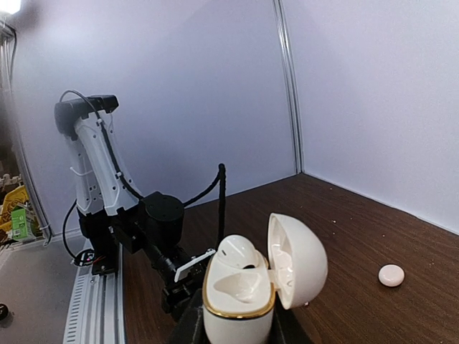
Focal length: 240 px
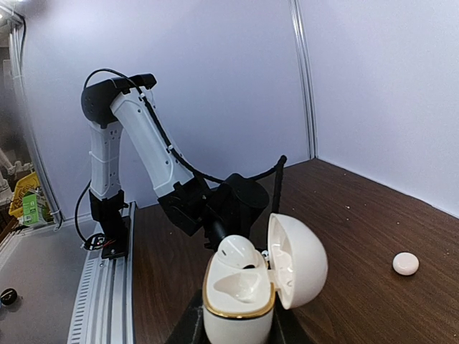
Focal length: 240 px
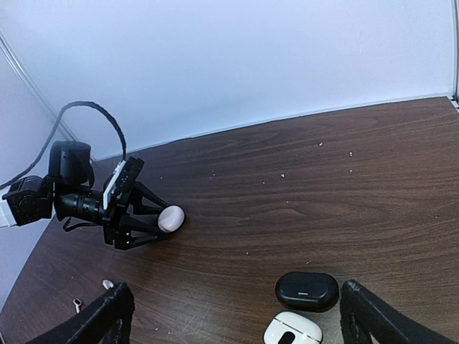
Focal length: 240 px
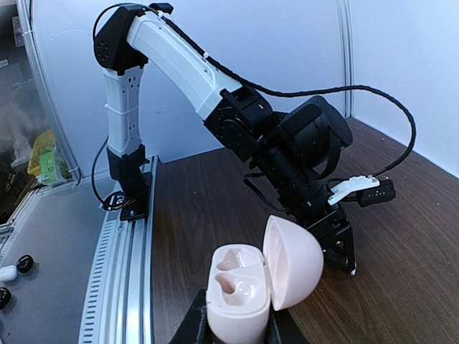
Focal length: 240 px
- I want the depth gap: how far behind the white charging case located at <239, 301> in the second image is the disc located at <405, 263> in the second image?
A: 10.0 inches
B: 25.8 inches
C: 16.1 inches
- A
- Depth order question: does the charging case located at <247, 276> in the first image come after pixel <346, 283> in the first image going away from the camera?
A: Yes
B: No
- B
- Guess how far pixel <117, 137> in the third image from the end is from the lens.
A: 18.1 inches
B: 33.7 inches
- A
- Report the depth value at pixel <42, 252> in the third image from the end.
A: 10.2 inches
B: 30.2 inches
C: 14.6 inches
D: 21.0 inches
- D
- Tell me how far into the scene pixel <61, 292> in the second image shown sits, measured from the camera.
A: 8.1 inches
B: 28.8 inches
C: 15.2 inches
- C
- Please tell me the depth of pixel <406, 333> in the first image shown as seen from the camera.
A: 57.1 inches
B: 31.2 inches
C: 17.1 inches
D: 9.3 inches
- D
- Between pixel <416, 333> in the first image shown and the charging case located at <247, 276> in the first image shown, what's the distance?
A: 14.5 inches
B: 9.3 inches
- A
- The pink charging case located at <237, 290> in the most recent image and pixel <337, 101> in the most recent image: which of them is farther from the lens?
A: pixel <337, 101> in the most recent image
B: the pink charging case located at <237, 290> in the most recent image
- A
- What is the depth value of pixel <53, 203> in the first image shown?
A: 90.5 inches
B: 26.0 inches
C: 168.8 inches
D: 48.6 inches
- B
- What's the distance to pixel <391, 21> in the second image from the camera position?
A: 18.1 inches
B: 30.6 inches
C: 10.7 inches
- A
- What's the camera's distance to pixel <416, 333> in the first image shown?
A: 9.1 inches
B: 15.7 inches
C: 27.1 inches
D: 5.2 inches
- A
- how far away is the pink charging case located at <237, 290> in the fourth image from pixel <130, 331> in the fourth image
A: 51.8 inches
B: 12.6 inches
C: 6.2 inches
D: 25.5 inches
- B
